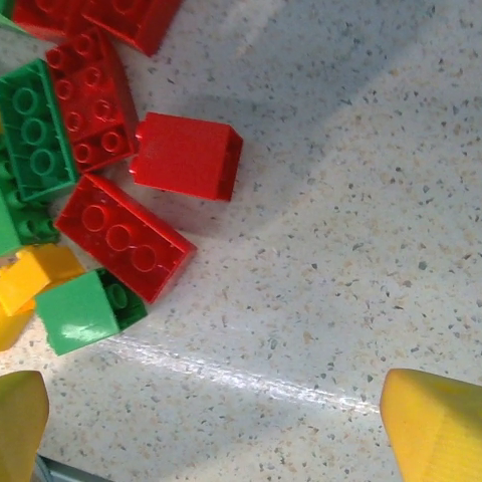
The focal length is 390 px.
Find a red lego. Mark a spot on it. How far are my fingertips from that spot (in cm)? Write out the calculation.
Where the fingertips would meet: at (213, 391), depth ≈ 9.3 cm
Red lego: at (136, 245), depth ≈ 18.6 cm
Ahead = object depth - fingertip depth = 18.6 - 9.3 = 9.3 cm
Right of the fingertips ≈ -3.5 cm
Down from the fingertips ≈ -3.4 cm
Total distance = √(ahead² + right² + down²) = √(9.3² + (-3.5)² + (-3.4)²) = 10.5 cm
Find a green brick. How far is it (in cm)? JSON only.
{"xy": [39, 148], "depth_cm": 19.7}
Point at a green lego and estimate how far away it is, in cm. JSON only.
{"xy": [12, 223], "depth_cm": 19.1}
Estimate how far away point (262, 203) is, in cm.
19.0
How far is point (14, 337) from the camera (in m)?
0.23
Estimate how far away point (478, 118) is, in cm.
16.4
